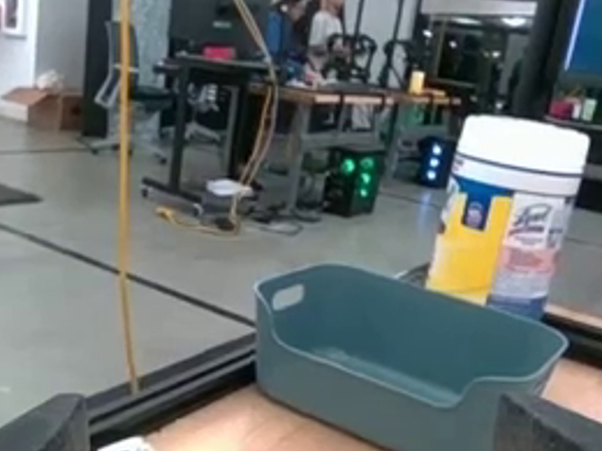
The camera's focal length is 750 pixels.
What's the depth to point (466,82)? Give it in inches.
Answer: It's about 194.4 in away.
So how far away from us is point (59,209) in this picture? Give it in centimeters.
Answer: 384.6 cm or so.
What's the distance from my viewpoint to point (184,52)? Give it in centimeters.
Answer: 410.9 cm.
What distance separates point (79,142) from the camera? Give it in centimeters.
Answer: Roughly 539.8 cm.
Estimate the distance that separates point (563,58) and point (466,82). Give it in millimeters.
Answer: That's roughly 4075 mm.
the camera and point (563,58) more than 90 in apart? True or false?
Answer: False
